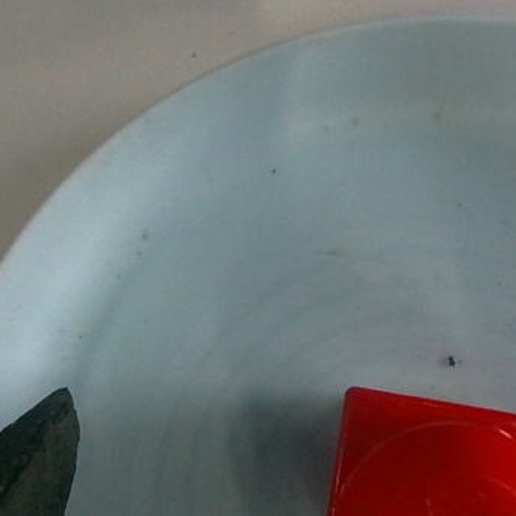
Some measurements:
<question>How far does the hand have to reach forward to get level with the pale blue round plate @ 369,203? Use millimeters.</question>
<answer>~43 mm</answer>
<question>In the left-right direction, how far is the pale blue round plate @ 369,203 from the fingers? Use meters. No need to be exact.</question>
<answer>Right: 0.01 m</answer>
